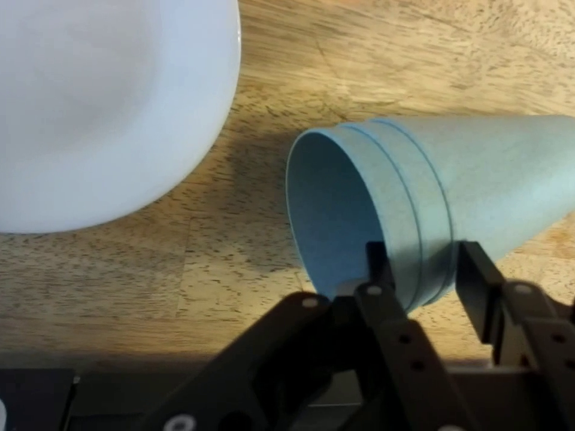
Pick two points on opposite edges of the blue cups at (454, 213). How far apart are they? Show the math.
Actual size ≈ 14.2 cm
Endpoints: (288, 216), (569, 212)
Size in pixels = √((569 - 288)² + (216 - 212)²) = 281 px
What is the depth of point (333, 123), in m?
0.233
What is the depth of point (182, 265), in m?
0.234
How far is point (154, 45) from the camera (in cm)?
19.0
